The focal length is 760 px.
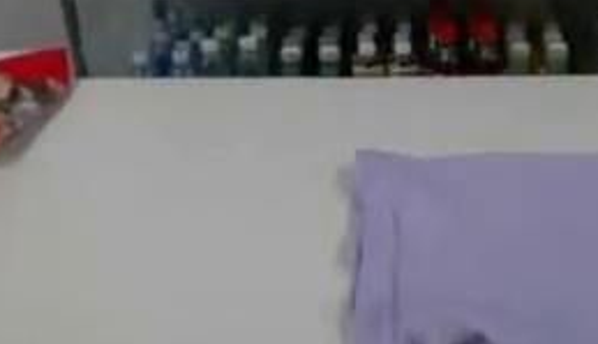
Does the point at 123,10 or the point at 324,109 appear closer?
the point at 324,109

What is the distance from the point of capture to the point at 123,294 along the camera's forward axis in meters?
0.392

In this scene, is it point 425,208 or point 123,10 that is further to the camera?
point 123,10

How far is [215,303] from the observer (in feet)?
1.246

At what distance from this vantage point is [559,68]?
4.606ft

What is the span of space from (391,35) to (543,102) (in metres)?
0.992

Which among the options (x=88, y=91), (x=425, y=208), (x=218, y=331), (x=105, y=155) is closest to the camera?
(x=218, y=331)

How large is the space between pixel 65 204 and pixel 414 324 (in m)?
0.239

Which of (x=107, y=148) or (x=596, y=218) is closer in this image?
(x=596, y=218)

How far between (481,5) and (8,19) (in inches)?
54.54

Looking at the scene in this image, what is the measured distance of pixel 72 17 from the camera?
1415mm

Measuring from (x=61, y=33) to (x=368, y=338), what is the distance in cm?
210.2

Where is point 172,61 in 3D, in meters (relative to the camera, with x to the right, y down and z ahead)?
(-0.243, -0.216, 1.543)

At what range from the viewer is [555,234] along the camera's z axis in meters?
0.406

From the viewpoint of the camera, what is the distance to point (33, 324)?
378mm

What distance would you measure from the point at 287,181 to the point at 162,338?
0.513ft

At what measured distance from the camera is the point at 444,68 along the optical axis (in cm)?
144.0

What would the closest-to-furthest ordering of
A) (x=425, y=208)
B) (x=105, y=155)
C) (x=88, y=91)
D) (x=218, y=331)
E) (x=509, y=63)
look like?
(x=218, y=331) → (x=425, y=208) → (x=105, y=155) → (x=88, y=91) → (x=509, y=63)

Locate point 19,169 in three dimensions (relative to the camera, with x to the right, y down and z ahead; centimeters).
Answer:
(-18.1, -0.1, 52.5)

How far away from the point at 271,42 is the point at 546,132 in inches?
43.69

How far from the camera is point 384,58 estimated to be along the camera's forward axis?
1.466 meters

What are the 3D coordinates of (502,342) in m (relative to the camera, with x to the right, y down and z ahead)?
(0.092, 0.077, 0.332)

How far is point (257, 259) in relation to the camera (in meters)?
0.410
